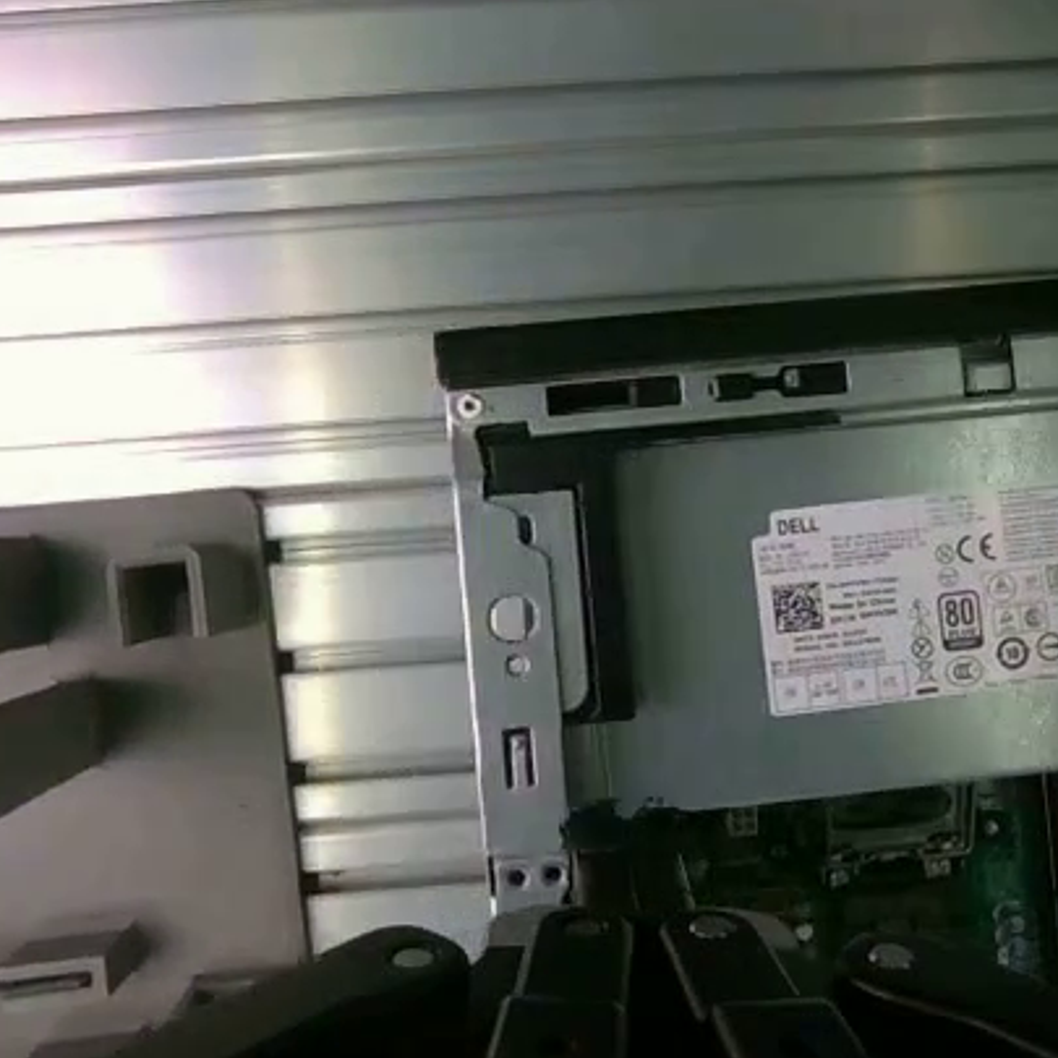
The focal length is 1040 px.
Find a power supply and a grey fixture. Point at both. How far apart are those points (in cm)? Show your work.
Power supply: at (889, 604), depth ≈ 21.5 cm
Grey fixture: at (105, 764), depth ≈ 35.5 cm
Offset in the image plane ≈ 23.5 cm
Depth offset = 35.5 − 21.5 = 14.0 cm
Total distance = √(offset in the image plane² + depth offset²) = √(23.5² + 14.0²) = 27.4 cm
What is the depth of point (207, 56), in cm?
36.9
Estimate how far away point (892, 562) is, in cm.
21.5
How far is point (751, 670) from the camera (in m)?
0.213
